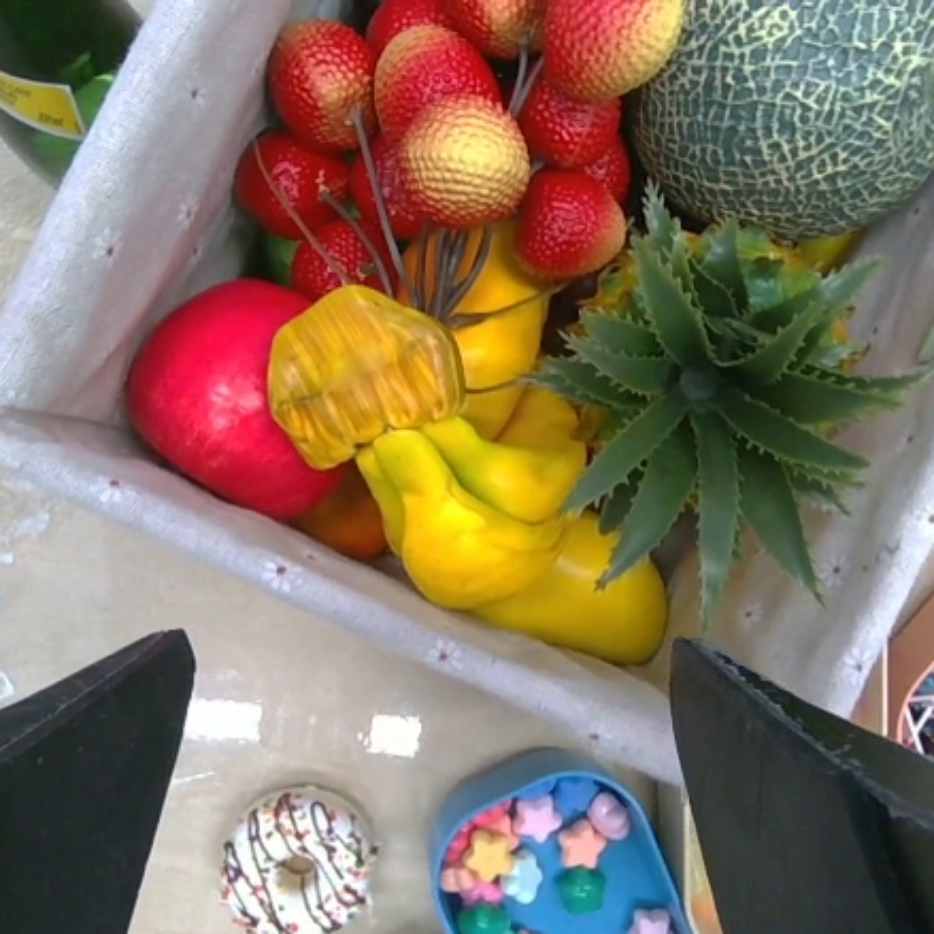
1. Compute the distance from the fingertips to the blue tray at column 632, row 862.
Around 30.6 cm
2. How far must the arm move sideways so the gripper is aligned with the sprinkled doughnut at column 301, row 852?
Left 6.8 cm
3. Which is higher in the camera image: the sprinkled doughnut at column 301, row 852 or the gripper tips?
The gripper tips
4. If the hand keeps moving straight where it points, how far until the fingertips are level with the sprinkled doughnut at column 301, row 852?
Around 5.3 cm
